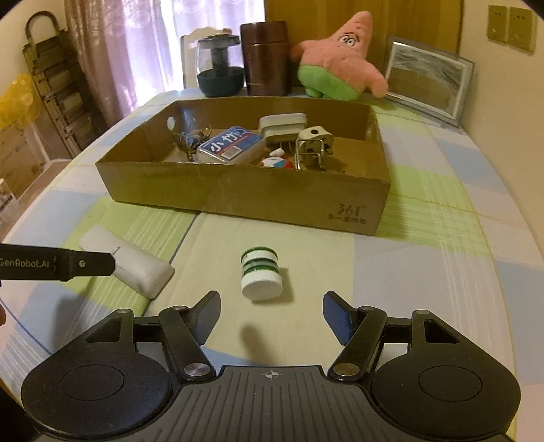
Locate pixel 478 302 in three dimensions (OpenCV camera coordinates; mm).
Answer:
(200, 64, 179)

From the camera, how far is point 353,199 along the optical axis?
216mm

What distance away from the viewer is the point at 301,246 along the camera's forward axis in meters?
0.239

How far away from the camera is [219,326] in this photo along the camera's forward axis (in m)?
0.189

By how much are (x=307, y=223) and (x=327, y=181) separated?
5.6 cm

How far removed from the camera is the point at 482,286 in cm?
18.9

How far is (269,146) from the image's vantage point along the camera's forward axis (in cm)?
34.8

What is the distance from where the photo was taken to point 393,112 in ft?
1.552

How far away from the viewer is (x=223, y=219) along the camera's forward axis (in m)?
0.271

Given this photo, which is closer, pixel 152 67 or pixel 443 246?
pixel 443 246

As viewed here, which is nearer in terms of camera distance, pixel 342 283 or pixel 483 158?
pixel 342 283

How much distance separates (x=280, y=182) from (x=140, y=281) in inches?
6.08

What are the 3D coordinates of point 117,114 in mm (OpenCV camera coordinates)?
(-1309, -1026, 1692)

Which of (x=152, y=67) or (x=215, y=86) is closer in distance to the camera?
(x=215, y=86)

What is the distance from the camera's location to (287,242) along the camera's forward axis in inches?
9.60

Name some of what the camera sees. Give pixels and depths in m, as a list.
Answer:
- small white green-banded jar [259, 274]: 0.186 m
- shallow brown cardboard box [237, 190]: 0.241 m

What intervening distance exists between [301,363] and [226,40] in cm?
64.2

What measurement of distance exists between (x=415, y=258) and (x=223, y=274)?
18.4cm
